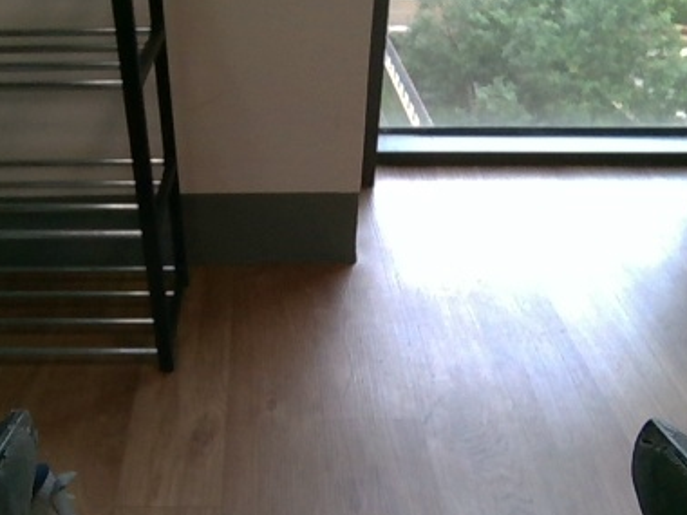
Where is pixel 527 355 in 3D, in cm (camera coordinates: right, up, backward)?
(22.9, -12.3, -92.6)

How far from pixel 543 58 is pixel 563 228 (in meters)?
0.435

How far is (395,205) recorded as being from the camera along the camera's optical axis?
4.166 feet

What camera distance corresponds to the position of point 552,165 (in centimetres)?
145.1

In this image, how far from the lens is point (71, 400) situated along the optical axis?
802mm

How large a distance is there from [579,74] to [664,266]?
53.3cm

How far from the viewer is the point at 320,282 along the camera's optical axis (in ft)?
3.419

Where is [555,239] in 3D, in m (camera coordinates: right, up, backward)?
(0.338, 0.028, -1.191)

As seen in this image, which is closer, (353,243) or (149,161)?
(149,161)

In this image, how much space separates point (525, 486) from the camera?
0.744m

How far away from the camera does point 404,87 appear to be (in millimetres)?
1452

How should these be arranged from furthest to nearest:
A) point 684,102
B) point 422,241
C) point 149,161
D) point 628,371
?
point 684,102 > point 422,241 > point 628,371 > point 149,161

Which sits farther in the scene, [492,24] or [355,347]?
[492,24]

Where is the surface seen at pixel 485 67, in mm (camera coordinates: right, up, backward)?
(278, 376, -1467)

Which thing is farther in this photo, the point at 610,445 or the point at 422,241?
the point at 422,241

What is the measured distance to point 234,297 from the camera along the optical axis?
0.997m

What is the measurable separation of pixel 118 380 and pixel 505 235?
0.663 meters

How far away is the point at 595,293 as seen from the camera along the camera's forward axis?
1.057m

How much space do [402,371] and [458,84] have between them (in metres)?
0.777

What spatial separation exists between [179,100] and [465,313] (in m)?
0.476

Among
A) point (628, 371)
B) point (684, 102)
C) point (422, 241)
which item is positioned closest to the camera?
point (628, 371)

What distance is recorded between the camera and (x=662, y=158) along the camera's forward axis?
147.4 cm

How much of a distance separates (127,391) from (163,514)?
0.606ft
